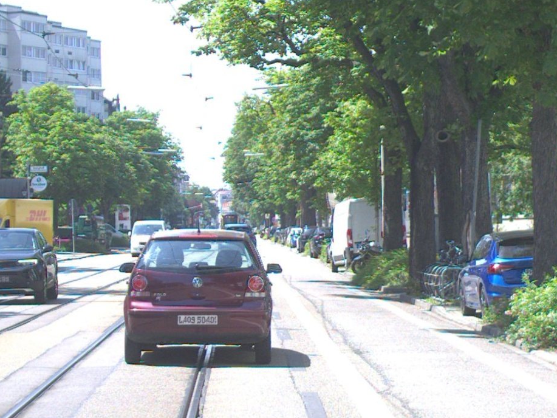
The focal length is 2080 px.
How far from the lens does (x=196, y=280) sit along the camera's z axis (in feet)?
71.4

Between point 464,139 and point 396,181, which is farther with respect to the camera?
point 396,181

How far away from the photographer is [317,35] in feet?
201

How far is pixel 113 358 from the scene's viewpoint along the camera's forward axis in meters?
23.6

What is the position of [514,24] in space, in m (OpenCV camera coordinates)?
(3.26, -2.52, 28.71)

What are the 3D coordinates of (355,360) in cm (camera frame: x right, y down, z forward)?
(85, 168, 2316)

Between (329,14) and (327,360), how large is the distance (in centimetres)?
2987

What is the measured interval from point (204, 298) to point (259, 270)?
2.13 feet

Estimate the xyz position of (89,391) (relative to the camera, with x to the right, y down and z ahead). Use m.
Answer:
(-1.73, 1.66, 19.00)

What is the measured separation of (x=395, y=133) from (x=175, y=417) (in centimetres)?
4454

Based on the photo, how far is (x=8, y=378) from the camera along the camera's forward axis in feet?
67.3

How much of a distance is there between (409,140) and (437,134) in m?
7.78

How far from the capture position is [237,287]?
21.8 meters

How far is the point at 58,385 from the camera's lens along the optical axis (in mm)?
19877

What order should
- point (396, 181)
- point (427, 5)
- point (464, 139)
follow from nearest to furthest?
1. point (427, 5)
2. point (464, 139)
3. point (396, 181)

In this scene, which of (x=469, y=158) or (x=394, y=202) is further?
(x=394, y=202)

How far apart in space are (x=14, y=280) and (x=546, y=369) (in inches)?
839

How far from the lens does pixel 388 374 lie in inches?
818

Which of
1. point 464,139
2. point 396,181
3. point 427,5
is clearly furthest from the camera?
point 396,181

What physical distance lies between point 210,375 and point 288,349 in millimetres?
4378

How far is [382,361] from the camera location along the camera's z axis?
23153mm

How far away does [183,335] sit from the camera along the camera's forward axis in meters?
21.8
